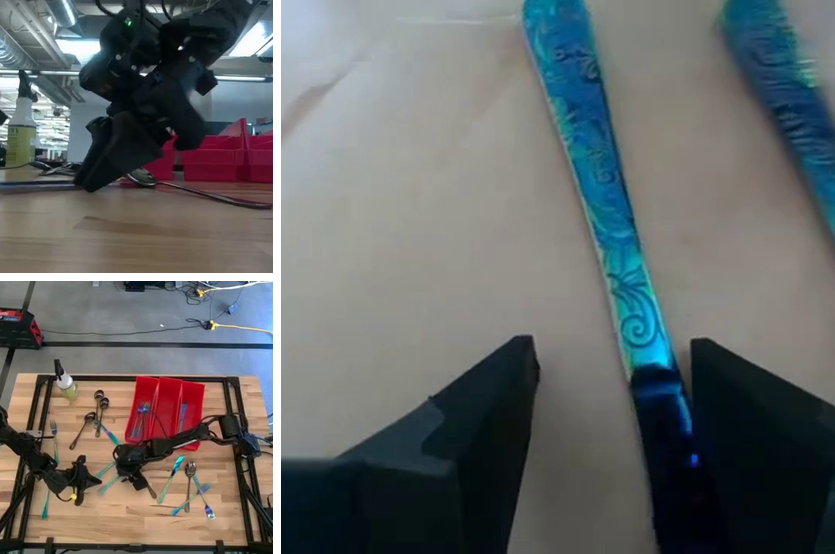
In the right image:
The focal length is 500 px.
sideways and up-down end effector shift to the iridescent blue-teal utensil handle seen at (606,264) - Left: 0.1 in; up: 0.8 in.
